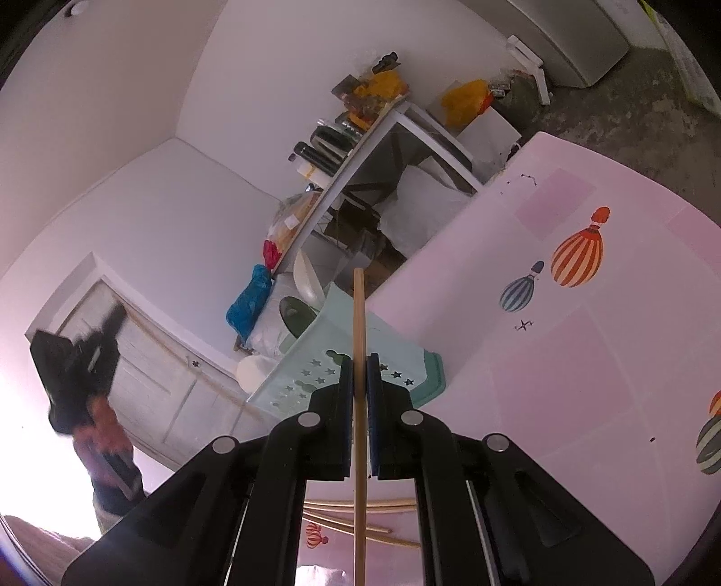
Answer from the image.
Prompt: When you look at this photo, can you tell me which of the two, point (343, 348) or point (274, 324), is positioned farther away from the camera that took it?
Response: point (274, 324)

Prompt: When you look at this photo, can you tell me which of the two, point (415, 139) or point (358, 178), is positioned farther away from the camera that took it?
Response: point (358, 178)

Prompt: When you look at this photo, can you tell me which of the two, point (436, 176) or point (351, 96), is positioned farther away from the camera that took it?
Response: point (436, 176)

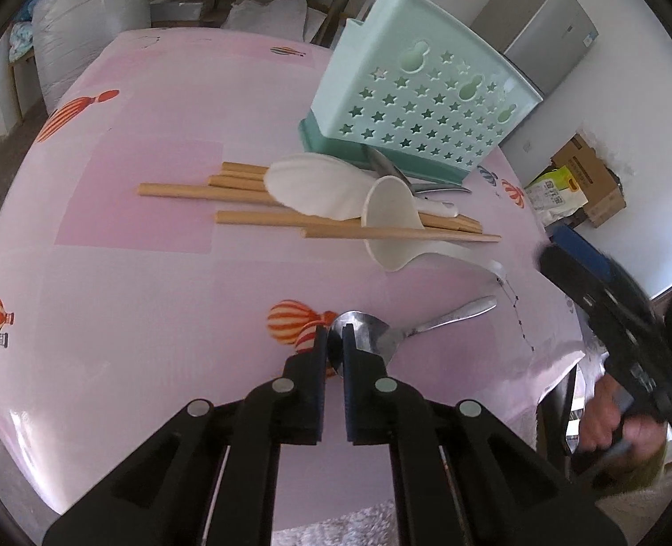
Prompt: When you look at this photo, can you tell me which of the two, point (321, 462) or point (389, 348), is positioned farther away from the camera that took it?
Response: point (389, 348)

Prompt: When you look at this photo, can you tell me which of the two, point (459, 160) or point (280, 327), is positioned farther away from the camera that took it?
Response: point (459, 160)

